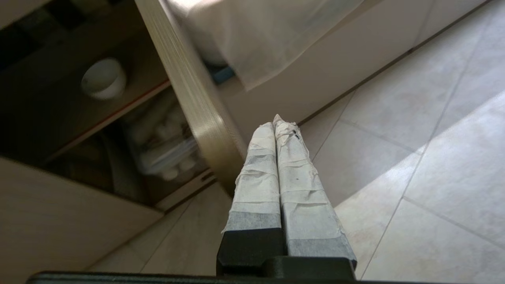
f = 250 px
[request] How far should the jaws open to grab the dish at (x=103, y=79)?
A) 2.6 in
B) 4.7 in
[reply] B
[request] What's the depth to the dish at (x=103, y=79)?
A) 45.4 in
B) 16.7 in
C) 10.2 in
D) 27.5 in
[reply] D
[request] Estimate depth: the white cloth at (x=268, y=35).
A) 79.9 in
B) 25.8 in
C) 45.4 in
D) 140.7 in
[reply] B
